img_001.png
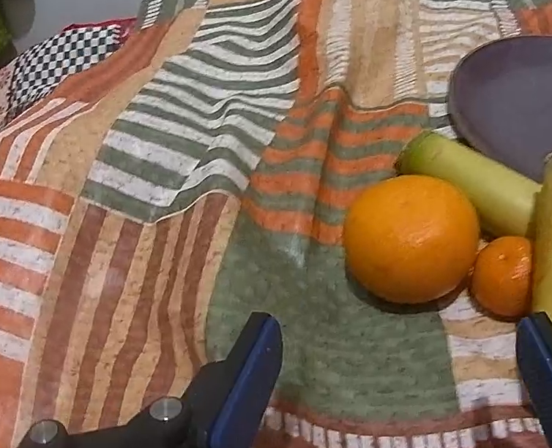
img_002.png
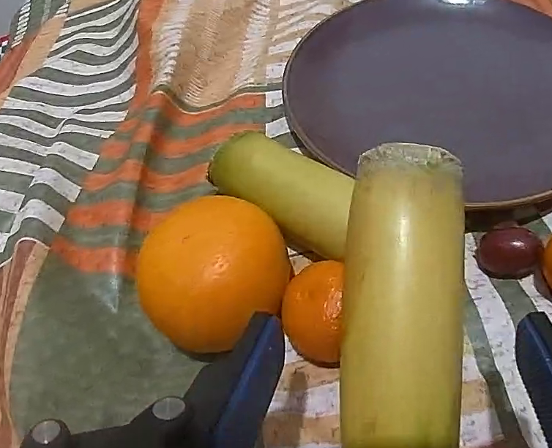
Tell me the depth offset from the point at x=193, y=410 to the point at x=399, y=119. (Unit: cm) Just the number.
14.4
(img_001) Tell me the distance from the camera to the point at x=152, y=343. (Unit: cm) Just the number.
20.5
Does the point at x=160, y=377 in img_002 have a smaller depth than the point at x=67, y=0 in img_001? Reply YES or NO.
YES
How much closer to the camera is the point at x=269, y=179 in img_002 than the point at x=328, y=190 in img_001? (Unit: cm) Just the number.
6.2
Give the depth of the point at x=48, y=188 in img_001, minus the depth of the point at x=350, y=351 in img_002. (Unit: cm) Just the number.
12.1
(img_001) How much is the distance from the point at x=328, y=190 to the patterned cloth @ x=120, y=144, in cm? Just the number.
13.3
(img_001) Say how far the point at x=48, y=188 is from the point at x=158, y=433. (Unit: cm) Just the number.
21.4
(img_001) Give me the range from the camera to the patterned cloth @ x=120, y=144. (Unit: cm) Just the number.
26.9
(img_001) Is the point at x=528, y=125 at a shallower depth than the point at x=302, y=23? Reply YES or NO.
YES
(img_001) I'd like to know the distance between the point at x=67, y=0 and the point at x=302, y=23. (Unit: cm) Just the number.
128.3
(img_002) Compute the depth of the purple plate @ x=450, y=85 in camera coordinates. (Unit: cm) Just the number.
23.9
